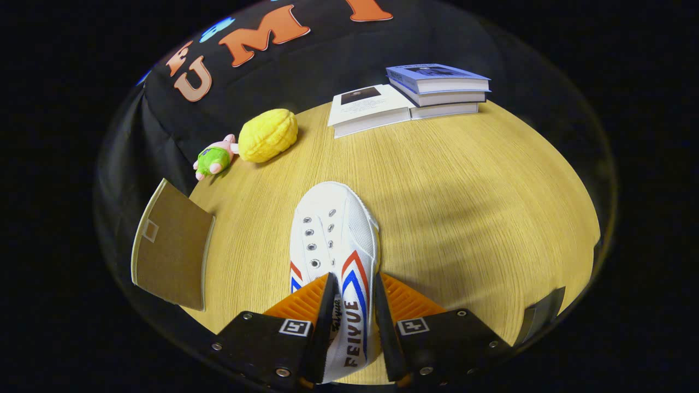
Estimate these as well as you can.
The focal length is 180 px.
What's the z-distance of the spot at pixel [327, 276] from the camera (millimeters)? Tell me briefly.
Close to 135mm.
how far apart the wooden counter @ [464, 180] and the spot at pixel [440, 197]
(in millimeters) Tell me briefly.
Roughly 46mm in a straight line.
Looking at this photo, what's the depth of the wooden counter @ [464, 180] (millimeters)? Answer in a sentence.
The wooden counter @ [464, 180] sits about 194mm away.
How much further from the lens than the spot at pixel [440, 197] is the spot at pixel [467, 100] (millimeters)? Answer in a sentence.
It's 43mm deeper.
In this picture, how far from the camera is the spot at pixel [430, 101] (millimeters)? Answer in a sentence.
The depth is 255mm.
